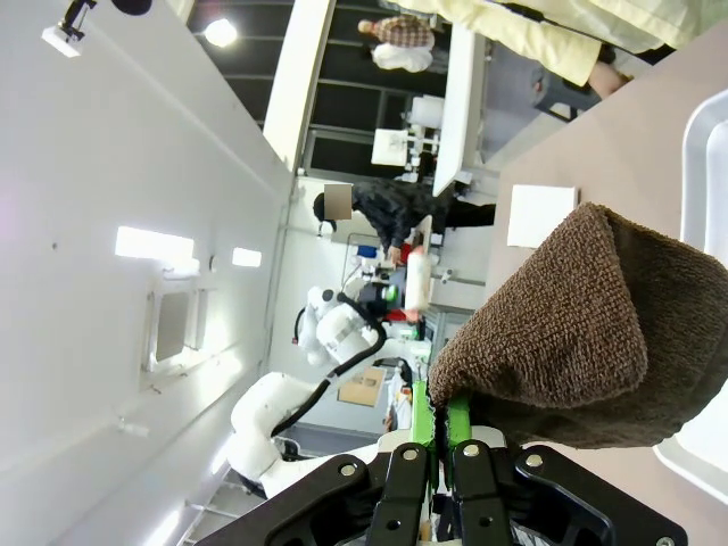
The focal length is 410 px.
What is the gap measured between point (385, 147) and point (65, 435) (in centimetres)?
431.3

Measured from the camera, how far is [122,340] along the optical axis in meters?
2.19

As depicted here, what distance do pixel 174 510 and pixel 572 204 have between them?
3.56 metres

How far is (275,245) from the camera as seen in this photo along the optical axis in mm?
5369

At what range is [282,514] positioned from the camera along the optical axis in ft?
0.27

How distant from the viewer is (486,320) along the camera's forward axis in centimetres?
11.5

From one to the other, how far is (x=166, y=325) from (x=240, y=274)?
4.913 feet

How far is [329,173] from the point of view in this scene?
223.36 inches

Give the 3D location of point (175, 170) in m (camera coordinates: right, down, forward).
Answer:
(-1.246, -0.789, 2.590)

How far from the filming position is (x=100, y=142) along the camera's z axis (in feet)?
5.72

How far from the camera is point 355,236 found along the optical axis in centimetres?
569.6

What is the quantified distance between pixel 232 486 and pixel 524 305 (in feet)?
14.94

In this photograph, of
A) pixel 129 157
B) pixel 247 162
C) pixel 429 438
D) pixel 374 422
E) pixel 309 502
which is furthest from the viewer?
pixel 374 422

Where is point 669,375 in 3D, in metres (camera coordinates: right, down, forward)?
(0.108, 0.031, 0.113)

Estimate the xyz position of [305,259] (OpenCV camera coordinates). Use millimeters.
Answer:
(-713, -345, 5623)

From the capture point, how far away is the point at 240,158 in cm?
375.5

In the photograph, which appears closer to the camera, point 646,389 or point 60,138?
point 646,389

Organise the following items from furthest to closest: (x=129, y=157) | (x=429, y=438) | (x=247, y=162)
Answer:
(x=247, y=162) → (x=129, y=157) → (x=429, y=438)

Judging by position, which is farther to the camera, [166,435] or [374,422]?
[374,422]

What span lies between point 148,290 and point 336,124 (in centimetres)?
403.2

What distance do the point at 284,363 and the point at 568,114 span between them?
460.7cm

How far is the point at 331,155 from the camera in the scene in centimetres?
568.5

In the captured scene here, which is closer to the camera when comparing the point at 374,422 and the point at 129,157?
the point at 129,157
